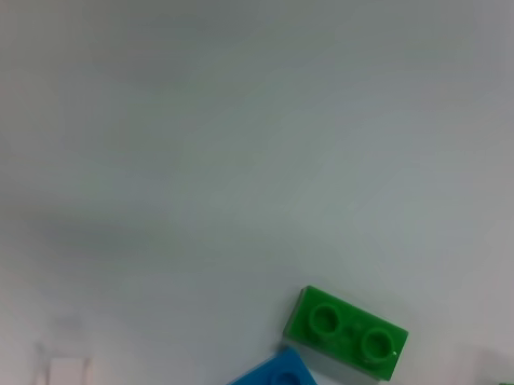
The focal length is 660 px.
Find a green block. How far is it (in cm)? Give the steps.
Pixel: (324, 324)
Opposite edges: (295, 309), (397, 357)
Size in the image = √((397 − 295)² + (357 − 309)²) = 113 px
Actual size ≈ 3.1 cm
Distance = focal length × actual size ÷ size in the image = 660 × 3.1 ÷ 113 = 18.1 cm
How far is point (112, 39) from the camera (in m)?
0.21
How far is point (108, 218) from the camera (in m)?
0.20
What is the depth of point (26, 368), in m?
0.19
